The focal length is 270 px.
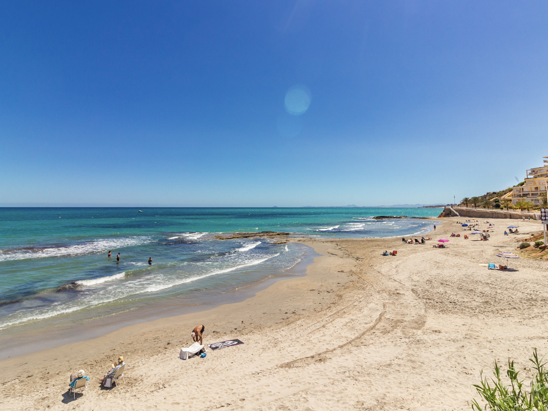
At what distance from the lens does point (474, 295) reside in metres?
14.2

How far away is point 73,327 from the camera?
13563 mm

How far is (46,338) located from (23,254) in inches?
1070

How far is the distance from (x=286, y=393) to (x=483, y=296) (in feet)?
41.5

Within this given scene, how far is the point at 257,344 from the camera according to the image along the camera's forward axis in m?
10.8

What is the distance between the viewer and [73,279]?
21.8m

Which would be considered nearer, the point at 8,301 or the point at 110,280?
the point at 8,301

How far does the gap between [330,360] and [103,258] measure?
29.0 metres

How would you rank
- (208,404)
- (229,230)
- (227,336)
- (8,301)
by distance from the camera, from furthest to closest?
(229,230), (8,301), (227,336), (208,404)

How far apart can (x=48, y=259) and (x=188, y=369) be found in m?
28.8

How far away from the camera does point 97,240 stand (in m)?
45.1

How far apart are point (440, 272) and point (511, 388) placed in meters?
13.5

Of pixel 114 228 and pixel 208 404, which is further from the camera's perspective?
pixel 114 228

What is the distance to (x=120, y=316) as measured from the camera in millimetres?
14799

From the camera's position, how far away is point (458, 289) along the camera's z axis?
15.4m

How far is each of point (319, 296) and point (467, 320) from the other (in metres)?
7.77

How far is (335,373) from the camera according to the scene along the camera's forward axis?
8.30 m

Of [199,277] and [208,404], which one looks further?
[199,277]

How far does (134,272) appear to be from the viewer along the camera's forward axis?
2368cm

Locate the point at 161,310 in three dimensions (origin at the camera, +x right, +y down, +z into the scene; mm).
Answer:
(-6207, 5903, 15440)

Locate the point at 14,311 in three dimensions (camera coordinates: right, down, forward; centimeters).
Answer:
(-1409, 583, 1556)

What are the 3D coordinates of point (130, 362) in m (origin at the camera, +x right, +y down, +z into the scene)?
(-5.12, 5.69, 10.03)

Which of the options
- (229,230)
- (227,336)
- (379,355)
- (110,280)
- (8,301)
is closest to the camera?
(379,355)
